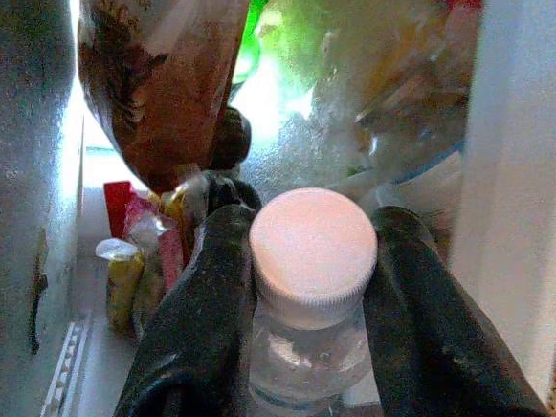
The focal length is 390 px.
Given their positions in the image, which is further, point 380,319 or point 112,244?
point 112,244

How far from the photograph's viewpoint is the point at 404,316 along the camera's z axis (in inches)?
2.65

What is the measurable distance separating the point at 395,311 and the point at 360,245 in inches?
0.68

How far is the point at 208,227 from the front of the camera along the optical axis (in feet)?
0.284

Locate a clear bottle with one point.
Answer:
[308,347]

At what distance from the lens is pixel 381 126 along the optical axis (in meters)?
0.278

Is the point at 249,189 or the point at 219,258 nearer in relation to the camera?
the point at 219,258

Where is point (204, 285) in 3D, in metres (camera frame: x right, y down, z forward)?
(-0.013, 0.013, 0.068)

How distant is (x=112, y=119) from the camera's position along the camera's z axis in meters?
0.301

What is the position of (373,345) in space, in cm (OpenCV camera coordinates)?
(2.1, 2.9, 8.3)

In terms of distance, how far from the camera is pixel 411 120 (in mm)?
262

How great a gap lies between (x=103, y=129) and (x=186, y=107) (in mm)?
80

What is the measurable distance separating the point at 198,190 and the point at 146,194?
0.109 meters

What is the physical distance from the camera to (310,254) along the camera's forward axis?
0.083 meters

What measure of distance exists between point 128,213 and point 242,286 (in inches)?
16.37

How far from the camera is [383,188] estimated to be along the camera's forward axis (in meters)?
0.285

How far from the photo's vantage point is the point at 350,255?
3.26 inches

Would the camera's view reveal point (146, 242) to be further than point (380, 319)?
Yes
